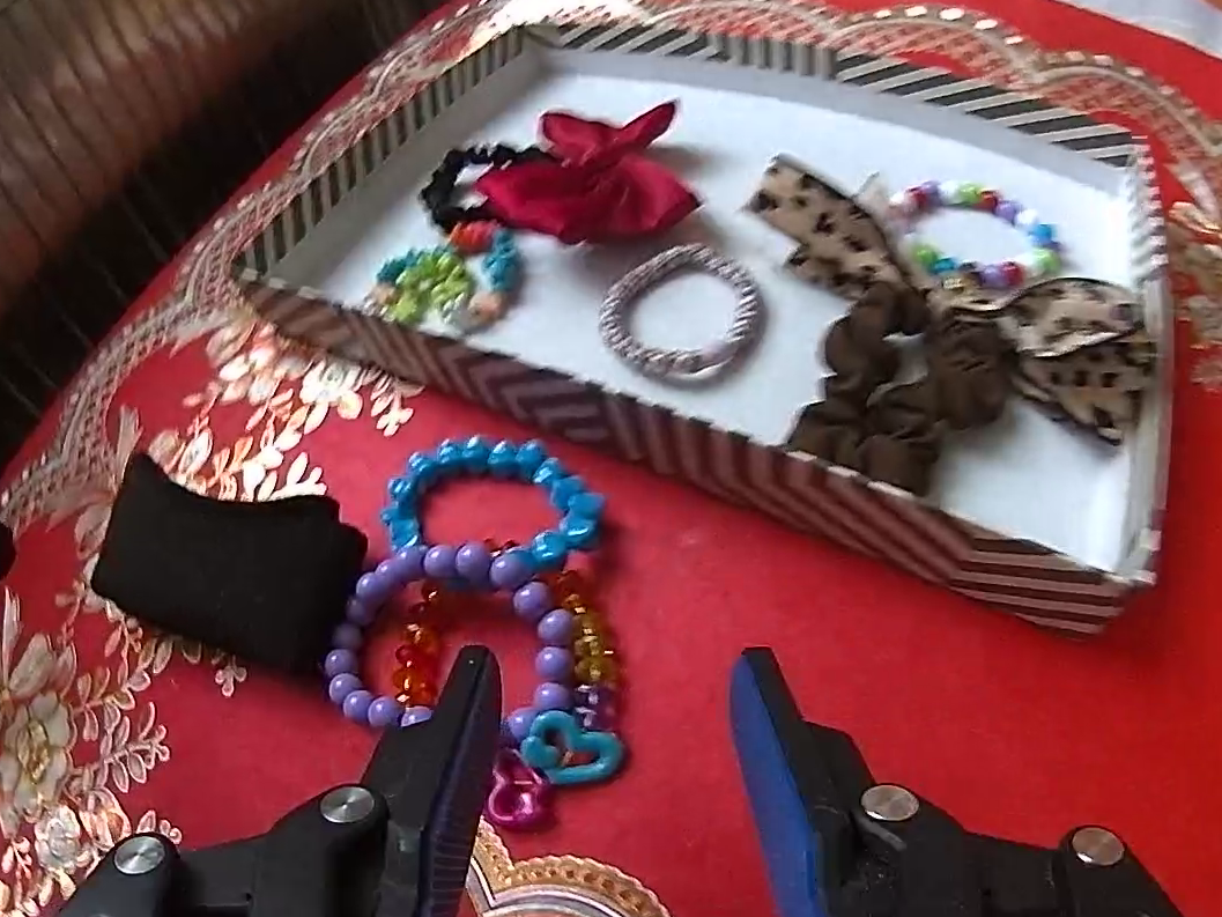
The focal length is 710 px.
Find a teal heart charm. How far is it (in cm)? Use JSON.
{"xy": [553, 739], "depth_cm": 16.6}
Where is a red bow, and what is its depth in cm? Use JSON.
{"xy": [598, 186], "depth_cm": 25.5}
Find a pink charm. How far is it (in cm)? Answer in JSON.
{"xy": [521, 791], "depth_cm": 16.1}
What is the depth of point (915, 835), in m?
0.068
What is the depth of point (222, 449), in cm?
24.9
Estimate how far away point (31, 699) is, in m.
0.205
